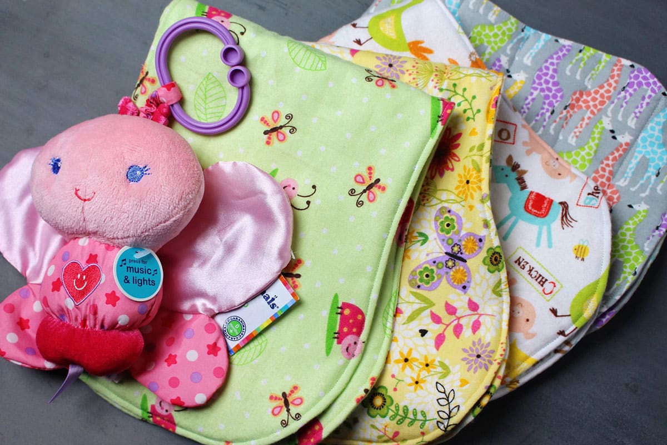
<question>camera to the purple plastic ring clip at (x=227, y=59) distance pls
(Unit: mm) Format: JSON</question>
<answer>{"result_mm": 409}</answer>
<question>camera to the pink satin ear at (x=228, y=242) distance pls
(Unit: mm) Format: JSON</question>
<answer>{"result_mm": 389}</answer>
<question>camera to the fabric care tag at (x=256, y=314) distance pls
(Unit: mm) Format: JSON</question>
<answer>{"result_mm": 392}</answer>
